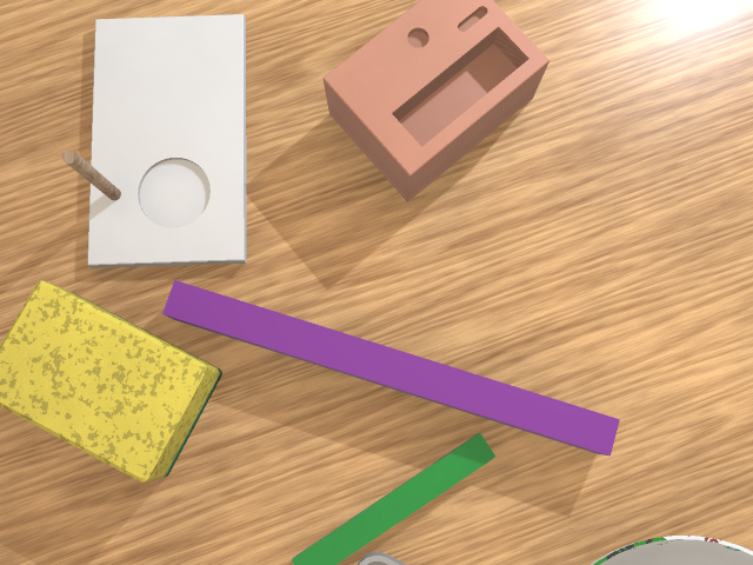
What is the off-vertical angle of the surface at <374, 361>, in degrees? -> 90°
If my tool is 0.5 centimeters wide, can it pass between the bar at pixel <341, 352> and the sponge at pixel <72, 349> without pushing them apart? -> Yes
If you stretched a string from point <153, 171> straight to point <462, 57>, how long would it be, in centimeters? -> 17.3 centimeters
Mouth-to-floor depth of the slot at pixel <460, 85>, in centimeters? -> 1.8 centimeters
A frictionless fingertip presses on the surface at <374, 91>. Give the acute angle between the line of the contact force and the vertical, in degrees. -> 0°
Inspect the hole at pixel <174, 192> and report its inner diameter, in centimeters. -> 3.8 centimeters
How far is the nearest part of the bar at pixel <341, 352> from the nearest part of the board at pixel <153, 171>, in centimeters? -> 1.2 centimeters
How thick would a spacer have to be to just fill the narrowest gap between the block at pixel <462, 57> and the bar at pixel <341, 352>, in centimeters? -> 7.9 centimeters
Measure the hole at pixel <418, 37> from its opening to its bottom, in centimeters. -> 0.4 centimeters
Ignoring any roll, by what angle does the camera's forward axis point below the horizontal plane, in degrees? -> 80°
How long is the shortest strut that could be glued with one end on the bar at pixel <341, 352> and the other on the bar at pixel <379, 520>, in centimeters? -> 0.8 centimeters
